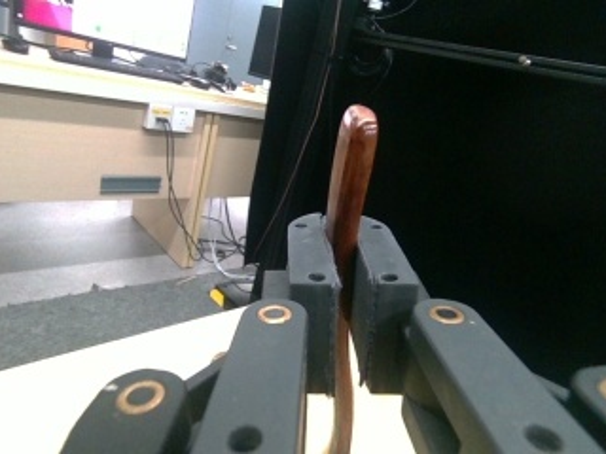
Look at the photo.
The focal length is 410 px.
distance the spot at column 220, row 192 and the handle at column 351, row 178
Answer in metres. No need to be exact. -> Somewhere around 1.7 m.
So which is further, the spot at column 31, row 21 or the handle at column 351, row 178? -> The spot at column 31, row 21, by depth.
Length of the straight line joining the spot at column 31, row 21 and the spot at column 495, row 180 (metres)? No need to be exact. -> I'd say 1.6 m.
Give me the depth of the spot at column 220, row 192. Answer in metres. No need to be exact. -> Its depth is about 1.7 m.
Would you say the spot at column 411, row 159 lies more than 0.85 m from where the camera is? (Y/N) -> Y
Which of the two, the spot at column 534, row 320 or the spot at column 19, row 373, is further from the camera? -> The spot at column 534, row 320 is the farther one.
How far are the spot at column 19, row 373 and the spot at column 411, row 159 from each other (metres)? No need to be exact. -> It comes to 1.2 m.
Is the spot at column 495, row 180 or the spot at column 254, row 195 the nearer one? -> The spot at column 495, row 180 is nearer.
